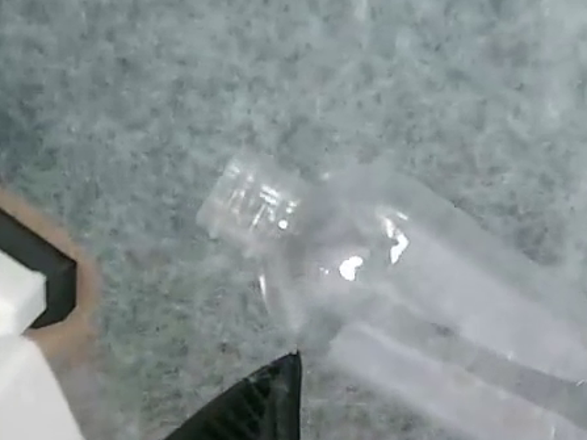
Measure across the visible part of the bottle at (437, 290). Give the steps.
True size: about 5.4 cm
Endpoints: (383, 391), (475, 222)
Size in pixels = sqrt((475 - 383)^2 + (391 - 222)^2) = 192 px
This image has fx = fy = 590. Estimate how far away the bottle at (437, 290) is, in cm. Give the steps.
Distance from the camera = focal length * true size / size in pixels = 590 * 5.4 / 192 = 16.6 cm
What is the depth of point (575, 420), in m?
0.173
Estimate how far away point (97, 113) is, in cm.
13.2
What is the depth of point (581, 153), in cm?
14.3
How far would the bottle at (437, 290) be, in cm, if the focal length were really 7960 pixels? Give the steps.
Distance from the camera = focal length * true size / size in pixels = 7960 * 5.4 / 192 = 223.9 cm
